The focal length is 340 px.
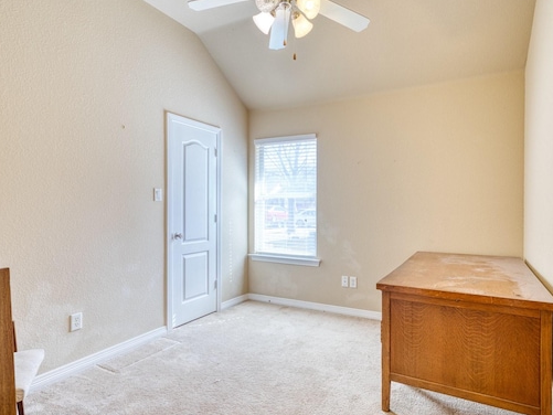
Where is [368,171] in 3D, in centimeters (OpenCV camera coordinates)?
(100, -39, 363)

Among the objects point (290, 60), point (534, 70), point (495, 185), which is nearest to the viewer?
point (534, 70)

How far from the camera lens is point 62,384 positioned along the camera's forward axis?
2444 millimetres

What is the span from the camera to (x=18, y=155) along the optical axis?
93.3 inches

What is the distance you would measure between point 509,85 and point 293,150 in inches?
90.5

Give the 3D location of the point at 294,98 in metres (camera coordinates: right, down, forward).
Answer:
(0.22, -1.28, 4.04)

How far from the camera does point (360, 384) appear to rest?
227 centimetres

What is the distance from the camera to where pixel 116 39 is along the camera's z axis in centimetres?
294

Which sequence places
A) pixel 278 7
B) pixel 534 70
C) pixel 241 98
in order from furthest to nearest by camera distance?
pixel 241 98
pixel 534 70
pixel 278 7

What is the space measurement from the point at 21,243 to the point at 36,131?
2.47 ft

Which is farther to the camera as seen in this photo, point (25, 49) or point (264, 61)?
point (264, 61)

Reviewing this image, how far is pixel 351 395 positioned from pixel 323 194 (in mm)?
2233

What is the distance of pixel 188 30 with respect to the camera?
357cm

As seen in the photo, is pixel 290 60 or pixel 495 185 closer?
pixel 495 185

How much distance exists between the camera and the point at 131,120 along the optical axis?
121 inches

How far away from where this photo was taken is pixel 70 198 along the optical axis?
2.64m

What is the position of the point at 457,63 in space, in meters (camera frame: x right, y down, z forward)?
(1.68, -1.33, 3.04)

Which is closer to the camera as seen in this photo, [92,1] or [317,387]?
[317,387]

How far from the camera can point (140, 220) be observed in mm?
3132

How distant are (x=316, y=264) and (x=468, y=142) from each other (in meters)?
2.05

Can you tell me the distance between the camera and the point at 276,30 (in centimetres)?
215

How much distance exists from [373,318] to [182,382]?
2.08 meters

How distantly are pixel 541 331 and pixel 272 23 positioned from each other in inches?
91.5
